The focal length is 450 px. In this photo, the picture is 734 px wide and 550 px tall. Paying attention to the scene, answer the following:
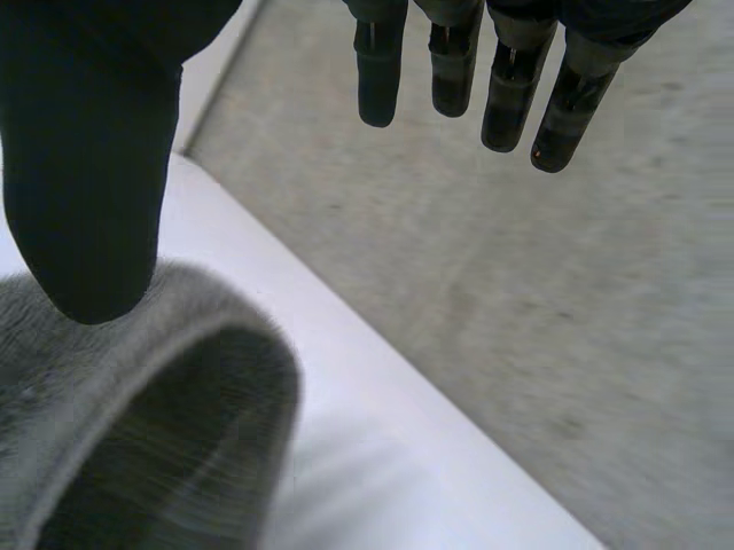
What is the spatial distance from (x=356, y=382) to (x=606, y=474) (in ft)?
0.925

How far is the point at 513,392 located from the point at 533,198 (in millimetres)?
228

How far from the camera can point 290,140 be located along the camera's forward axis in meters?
0.735

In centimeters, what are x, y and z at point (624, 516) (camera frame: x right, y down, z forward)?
(26.9, 25.2, 45.9)

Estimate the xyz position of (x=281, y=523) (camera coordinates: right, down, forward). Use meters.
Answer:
(-0.047, 0.146, 0.259)

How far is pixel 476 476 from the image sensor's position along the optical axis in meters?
0.432

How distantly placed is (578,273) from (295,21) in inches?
23.77

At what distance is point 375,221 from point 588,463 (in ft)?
1.279

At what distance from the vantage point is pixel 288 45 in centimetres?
75.4

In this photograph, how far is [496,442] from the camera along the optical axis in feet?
1.738

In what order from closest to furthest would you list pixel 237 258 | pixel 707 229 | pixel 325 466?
pixel 325 466, pixel 707 229, pixel 237 258

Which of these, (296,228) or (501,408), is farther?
(296,228)

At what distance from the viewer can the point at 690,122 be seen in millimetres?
456

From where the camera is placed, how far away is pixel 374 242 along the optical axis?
638mm

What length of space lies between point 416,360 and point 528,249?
0.198 meters

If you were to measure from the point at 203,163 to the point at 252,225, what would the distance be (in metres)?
0.214

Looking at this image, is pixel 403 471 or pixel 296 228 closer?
pixel 403 471

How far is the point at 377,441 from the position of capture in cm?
38.5

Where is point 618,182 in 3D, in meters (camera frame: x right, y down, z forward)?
(0.277, -0.096, 0.486)

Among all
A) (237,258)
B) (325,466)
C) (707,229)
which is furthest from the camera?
(237,258)

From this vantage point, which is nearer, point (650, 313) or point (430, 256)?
point (650, 313)

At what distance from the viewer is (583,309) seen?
494mm

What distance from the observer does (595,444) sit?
47.8 cm
